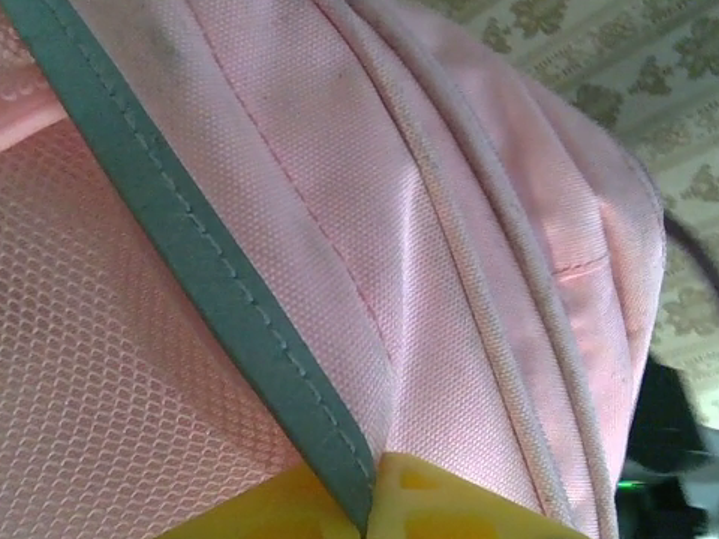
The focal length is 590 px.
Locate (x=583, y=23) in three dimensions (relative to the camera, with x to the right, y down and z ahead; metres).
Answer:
(0.268, -0.295, 0.696)

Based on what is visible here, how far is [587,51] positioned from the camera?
0.703m

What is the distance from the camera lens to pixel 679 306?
73.7 cm

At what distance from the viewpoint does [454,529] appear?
7.2 cm

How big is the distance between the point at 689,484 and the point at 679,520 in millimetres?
20

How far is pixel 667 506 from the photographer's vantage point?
27.2cm

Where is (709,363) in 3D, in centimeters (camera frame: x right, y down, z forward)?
(44.4, 11.9, 73.9)

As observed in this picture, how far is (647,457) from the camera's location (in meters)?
0.209

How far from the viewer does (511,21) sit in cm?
73.0

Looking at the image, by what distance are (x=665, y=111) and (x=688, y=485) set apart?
538 millimetres

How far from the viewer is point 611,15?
681 millimetres

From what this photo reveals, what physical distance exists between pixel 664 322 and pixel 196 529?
797 millimetres

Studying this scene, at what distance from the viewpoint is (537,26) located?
2.359 feet

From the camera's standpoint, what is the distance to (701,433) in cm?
22.3

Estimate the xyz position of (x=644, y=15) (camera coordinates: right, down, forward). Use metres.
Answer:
(0.328, -0.292, 0.668)
